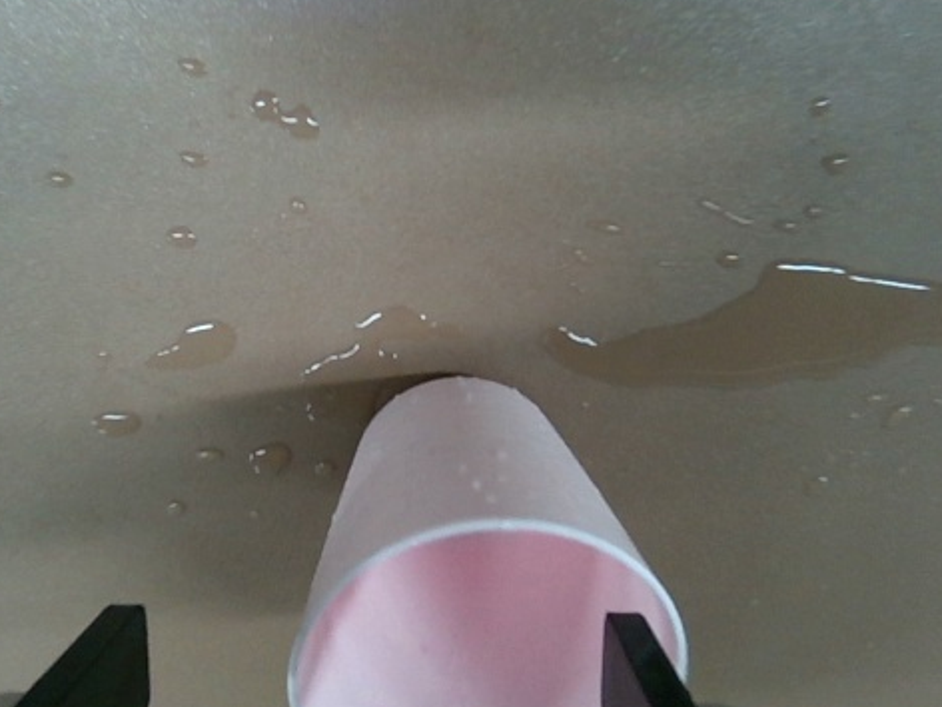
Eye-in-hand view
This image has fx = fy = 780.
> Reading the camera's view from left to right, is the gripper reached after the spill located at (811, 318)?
no
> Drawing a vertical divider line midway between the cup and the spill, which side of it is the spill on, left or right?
right
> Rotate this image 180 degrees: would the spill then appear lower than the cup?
yes
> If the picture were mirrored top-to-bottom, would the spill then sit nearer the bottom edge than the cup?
yes
